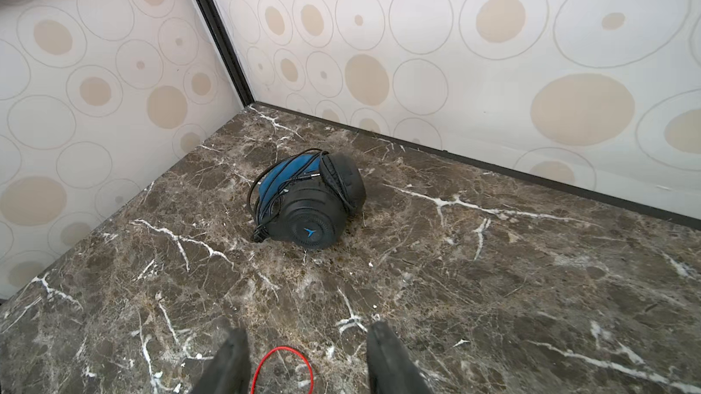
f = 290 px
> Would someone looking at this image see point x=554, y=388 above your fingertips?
no
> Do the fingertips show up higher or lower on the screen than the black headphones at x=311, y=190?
lower
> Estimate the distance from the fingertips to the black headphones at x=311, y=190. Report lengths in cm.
32.4
